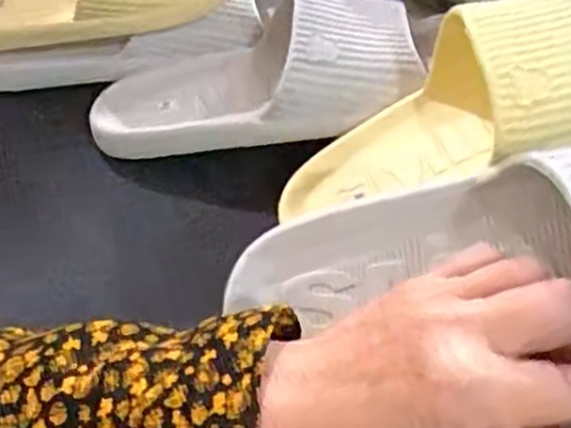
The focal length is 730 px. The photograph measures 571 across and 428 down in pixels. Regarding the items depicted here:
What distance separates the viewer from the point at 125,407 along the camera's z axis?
273mm

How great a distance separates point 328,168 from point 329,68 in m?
0.067

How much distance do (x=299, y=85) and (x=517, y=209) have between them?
8.39 inches

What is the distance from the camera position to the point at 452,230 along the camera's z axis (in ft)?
1.040

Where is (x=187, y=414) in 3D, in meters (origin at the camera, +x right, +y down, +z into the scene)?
(-0.035, 0.071, 0.262)

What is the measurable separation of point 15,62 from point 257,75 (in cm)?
19.1

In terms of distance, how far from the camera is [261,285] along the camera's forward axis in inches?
13.33

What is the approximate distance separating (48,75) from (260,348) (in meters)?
0.369

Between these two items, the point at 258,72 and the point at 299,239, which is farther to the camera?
the point at 258,72

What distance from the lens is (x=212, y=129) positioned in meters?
0.493

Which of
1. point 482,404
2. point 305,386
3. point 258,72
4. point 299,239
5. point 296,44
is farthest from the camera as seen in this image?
point 258,72

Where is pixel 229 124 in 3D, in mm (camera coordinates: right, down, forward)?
(-38, -61, 493)

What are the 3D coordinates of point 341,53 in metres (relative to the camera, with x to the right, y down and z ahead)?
(0.037, -0.107, 0.482)

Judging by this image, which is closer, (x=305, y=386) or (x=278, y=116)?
(x=305, y=386)

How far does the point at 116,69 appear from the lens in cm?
54.8

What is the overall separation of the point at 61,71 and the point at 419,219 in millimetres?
348

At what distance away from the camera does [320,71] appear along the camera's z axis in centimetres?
47.8

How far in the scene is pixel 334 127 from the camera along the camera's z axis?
48.0 cm

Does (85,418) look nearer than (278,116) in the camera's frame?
Yes

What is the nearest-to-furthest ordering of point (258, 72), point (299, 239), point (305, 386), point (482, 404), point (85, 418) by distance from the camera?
point (482, 404), point (305, 386), point (85, 418), point (299, 239), point (258, 72)

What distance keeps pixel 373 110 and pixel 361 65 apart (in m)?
0.033

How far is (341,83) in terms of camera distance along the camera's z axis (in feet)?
1.564

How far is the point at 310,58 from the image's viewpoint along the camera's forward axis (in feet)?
1.568
